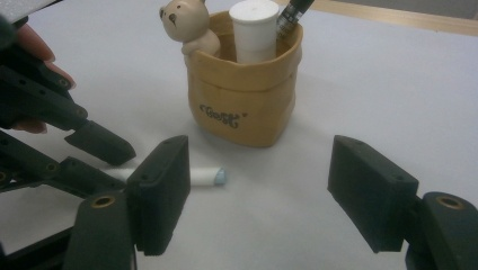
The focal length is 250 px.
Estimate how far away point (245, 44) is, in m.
0.135
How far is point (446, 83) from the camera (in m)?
0.227
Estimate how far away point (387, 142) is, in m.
0.188
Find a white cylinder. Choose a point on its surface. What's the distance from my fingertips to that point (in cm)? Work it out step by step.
Where the fingertips would meet: pixel (257, 153), depth ~ 11.2 cm
White cylinder: pixel (254, 28), depth ~ 12.7 cm
Ahead = object depth - fingertip depth = 12.7 - 11.2 = 1.5 cm
Right of the fingertips ~ -0.1 cm
Down from the fingertips ~ -6.4 cm
Straight-line distance = sqrt(ahead**2 + right**2 + down**2) = sqrt(1.5**2 + (-0.1)**2 + (-6.4)**2) = 6.6 cm
